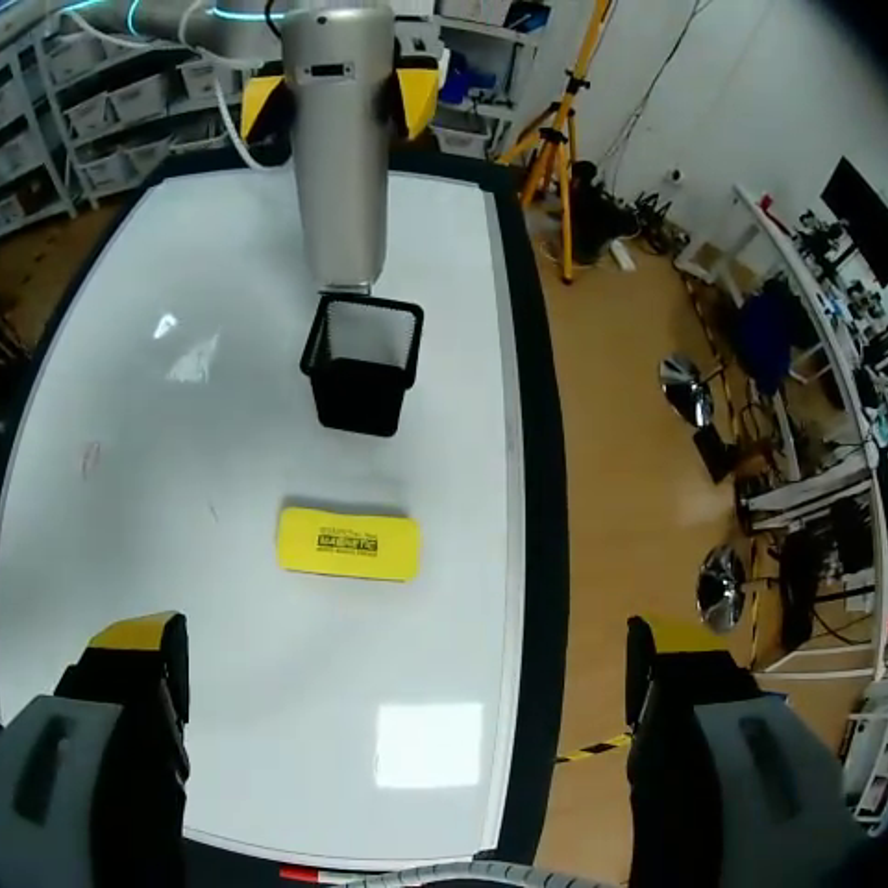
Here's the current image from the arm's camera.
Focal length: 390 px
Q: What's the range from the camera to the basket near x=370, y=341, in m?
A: Looks like 0.322 metres.
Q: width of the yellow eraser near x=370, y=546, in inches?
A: Roughly 1.8 inches.
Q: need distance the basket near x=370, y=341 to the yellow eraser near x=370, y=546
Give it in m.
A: 0.169 metres
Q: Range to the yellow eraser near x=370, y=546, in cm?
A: The yellow eraser near x=370, y=546 sits about 29.0 centimetres away.
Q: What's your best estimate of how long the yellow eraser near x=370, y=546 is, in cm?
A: close to 10.8 centimetres
